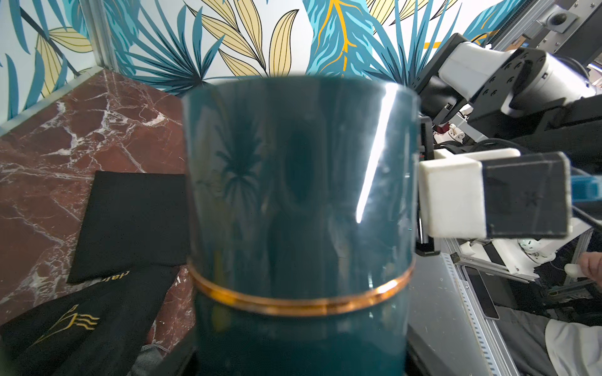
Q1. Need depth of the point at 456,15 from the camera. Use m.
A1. 0.546 metres.

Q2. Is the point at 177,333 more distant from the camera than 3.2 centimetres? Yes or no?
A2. Yes.

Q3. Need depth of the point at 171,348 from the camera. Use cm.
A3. 7.5 centimetres.

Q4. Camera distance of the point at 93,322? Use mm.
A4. 237 millimetres.

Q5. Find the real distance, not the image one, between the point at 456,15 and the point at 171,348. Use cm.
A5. 80.4 centimetres.

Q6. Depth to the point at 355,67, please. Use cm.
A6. 64.3 centimetres.

